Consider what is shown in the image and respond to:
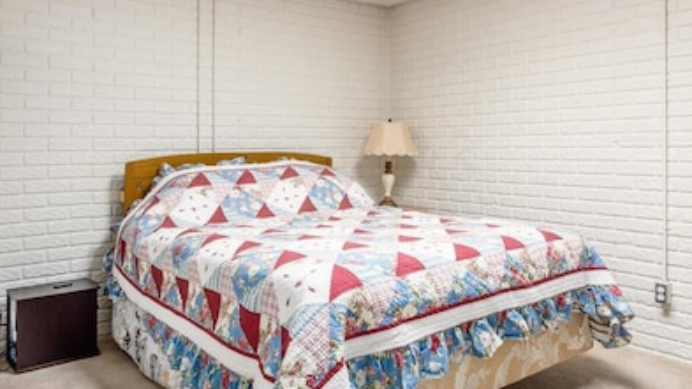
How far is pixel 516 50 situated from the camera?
12.7ft

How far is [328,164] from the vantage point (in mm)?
4465

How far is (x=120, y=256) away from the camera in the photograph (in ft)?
10.9

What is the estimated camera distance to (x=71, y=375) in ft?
10.0

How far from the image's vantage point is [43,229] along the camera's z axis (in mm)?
3471

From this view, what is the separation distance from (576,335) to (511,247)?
25.0 inches

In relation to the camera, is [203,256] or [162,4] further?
[162,4]

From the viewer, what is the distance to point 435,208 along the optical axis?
14.9 ft

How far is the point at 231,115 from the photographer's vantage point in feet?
13.4

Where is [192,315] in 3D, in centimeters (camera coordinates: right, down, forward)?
(-60, 48, 244)

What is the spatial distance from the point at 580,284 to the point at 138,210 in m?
2.31

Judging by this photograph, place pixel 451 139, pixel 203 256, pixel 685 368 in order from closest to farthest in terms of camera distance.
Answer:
pixel 203 256
pixel 685 368
pixel 451 139

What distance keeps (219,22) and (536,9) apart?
205 cm

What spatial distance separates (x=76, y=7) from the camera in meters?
3.48

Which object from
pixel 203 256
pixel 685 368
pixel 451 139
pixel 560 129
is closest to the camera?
pixel 203 256

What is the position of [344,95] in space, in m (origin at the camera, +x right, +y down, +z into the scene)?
(-0.01, -0.77, 4.67)

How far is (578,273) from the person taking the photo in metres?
2.76

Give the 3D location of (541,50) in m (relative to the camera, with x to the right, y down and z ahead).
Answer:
(1.23, -0.91, 3.73)

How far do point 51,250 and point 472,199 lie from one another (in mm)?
2666

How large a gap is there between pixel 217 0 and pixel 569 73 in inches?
90.5

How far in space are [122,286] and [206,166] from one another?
836 millimetres

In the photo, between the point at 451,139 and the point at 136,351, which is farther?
the point at 451,139

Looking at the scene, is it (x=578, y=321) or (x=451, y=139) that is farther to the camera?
(x=451, y=139)
